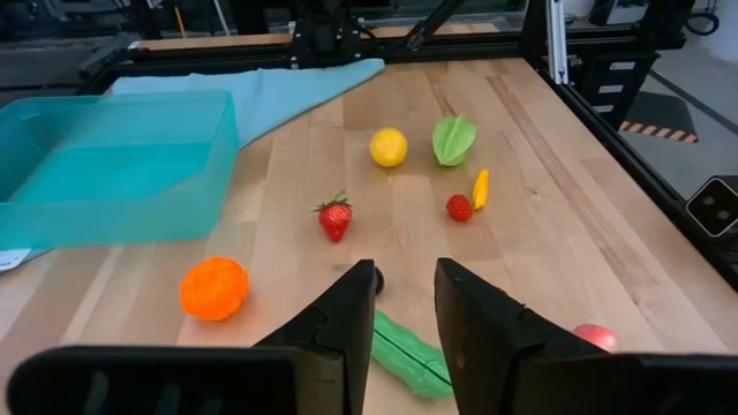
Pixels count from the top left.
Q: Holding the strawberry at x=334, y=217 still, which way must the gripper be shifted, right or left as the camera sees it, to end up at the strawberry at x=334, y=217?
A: left
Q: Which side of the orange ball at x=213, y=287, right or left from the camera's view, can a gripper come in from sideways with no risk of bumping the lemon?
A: left
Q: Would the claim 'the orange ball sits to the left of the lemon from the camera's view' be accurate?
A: yes
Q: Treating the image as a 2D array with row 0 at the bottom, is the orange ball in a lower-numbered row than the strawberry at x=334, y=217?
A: yes
